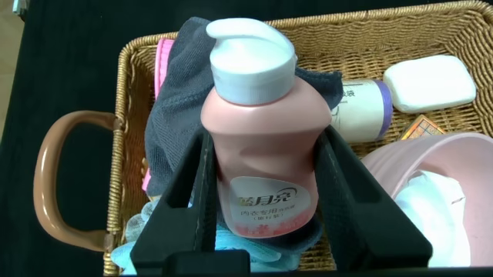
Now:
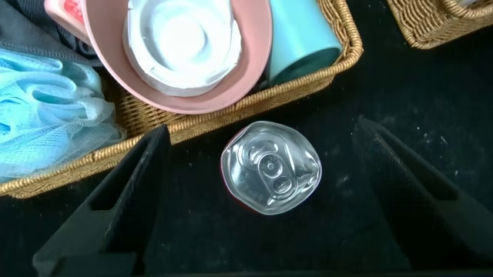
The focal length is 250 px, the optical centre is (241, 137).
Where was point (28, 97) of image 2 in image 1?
out of view
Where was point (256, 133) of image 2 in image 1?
out of view
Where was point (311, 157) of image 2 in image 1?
out of view
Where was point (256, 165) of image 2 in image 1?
out of view
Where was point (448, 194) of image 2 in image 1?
on the gripper
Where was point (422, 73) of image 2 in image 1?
out of view
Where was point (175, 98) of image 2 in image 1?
out of view
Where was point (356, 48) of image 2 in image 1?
out of view
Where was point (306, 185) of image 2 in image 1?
out of view
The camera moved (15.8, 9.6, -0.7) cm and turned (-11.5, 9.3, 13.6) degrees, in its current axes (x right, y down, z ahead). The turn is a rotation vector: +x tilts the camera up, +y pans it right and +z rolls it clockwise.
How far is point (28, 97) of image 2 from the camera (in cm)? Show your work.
Match in image 1: out of view, so can't triangulate
Estimated depth ≈ 17.8 cm
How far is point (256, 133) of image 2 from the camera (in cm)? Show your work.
Match in image 1: out of view, so can't triangulate
Estimated depth ≈ 14.6 cm
